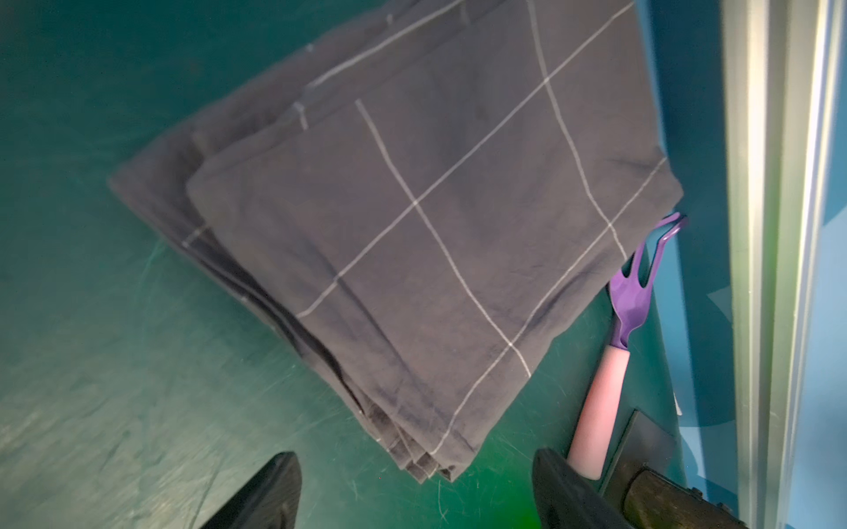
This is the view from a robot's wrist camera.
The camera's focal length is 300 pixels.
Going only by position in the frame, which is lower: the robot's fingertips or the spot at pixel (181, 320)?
The robot's fingertips are lower in the frame.
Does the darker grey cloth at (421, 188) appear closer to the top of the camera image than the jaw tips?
Yes.
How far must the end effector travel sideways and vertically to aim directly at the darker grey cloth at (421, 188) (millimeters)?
Right 1 millimetre; up 59 millimetres.
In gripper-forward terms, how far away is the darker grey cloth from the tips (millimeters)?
69 millimetres.
